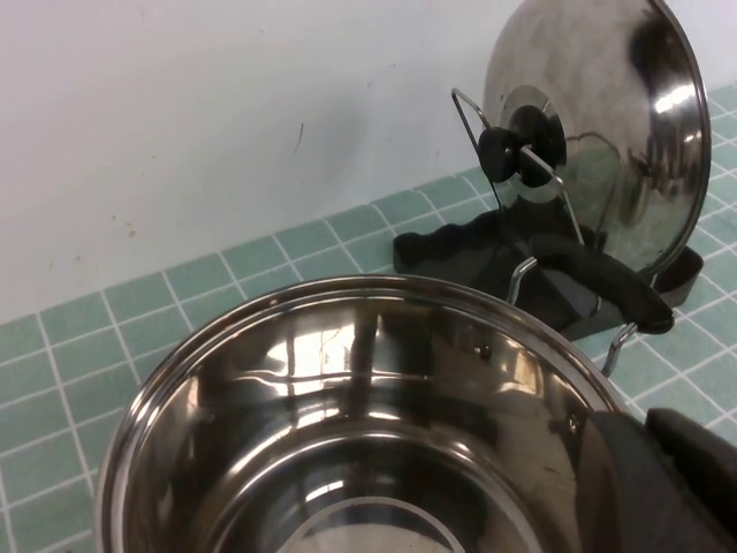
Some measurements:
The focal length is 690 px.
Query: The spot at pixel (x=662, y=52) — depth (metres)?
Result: About 0.390 metres
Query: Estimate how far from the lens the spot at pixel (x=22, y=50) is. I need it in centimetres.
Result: About 42.7 centimetres
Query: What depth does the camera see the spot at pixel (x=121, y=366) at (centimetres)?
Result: About 50.1 centimetres
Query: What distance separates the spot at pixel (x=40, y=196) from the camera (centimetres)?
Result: About 48.6 centimetres
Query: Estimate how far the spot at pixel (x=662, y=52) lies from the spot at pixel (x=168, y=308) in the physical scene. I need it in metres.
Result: About 0.384 metres
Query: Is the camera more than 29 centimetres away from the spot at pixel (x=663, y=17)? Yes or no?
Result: Yes
